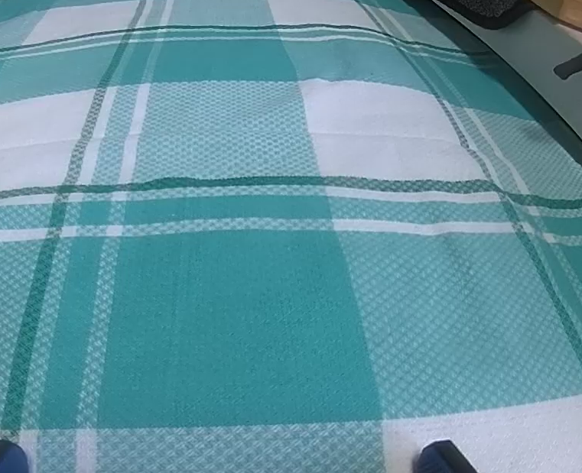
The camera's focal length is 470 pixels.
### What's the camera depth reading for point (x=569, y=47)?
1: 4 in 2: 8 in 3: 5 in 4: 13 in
2

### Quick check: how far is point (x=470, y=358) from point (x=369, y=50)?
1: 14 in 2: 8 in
2

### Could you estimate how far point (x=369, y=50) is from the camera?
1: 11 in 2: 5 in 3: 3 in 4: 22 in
1

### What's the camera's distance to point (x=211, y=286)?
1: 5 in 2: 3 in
1

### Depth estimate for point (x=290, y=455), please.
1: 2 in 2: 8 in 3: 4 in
3

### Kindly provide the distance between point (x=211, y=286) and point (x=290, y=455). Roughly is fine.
2 in.

